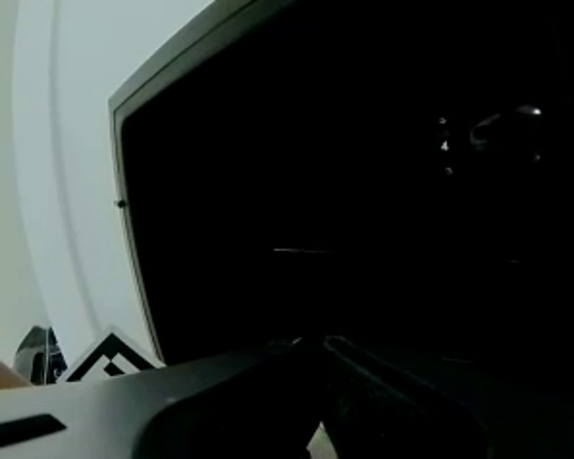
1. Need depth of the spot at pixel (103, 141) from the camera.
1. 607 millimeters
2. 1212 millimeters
1.
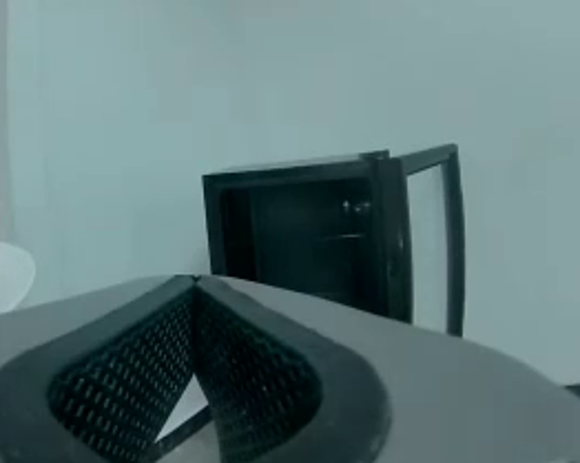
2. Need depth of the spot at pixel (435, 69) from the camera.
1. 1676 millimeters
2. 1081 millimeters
2.
